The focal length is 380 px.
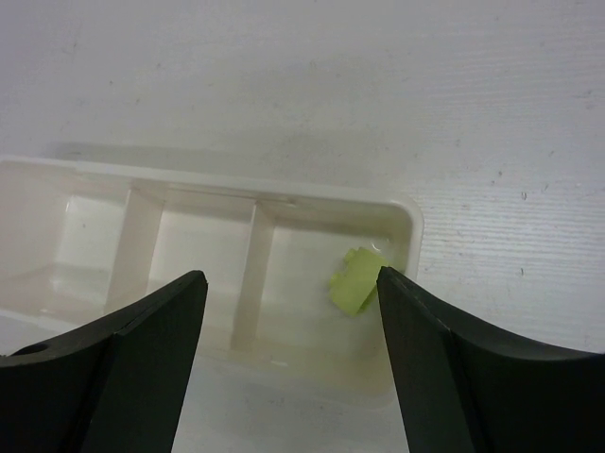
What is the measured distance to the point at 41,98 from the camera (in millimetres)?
322

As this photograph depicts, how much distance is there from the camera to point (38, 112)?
321 mm

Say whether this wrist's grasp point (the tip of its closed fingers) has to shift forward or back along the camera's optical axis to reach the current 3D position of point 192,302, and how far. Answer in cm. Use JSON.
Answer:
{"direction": "back", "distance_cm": 1.8}

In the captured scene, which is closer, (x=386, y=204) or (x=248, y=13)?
(x=386, y=204)

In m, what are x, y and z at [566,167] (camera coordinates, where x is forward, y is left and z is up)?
(0.215, -0.152, 0.036)

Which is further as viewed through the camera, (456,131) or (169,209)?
(169,209)

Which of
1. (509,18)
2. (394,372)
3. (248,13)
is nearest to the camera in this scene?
(394,372)

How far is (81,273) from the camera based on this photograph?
281 mm

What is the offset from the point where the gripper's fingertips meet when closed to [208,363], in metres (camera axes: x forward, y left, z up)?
(0.032, 0.042, -0.047)

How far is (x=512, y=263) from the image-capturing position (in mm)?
214

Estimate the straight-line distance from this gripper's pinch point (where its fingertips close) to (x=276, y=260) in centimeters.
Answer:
9.4

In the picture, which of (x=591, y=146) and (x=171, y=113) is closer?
(x=591, y=146)

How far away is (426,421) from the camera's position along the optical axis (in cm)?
9.2

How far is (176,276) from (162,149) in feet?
0.323

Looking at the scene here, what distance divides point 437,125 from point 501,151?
0.041 m

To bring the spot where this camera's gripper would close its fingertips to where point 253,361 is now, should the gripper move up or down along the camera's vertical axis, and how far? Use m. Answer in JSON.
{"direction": "down", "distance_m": 0.048}

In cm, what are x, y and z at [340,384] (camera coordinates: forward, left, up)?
(17.1, -1.7, -7.1)

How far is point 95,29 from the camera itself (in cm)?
32.0

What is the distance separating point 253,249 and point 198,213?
6.6cm

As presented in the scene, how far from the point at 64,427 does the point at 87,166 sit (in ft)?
0.631

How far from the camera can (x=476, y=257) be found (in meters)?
0.219

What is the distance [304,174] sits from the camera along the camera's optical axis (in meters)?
0.253

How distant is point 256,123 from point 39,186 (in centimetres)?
16.4

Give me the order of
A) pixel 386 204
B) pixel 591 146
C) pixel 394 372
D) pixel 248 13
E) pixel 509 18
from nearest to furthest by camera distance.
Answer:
pixel 394 372 < pixel 386 204 < pixel 591 146 < pixel 509 18 < pixel 248 13

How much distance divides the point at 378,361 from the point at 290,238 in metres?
0.092

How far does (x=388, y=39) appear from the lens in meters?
0.254

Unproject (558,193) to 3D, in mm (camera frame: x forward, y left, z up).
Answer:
(214, -147, 20)
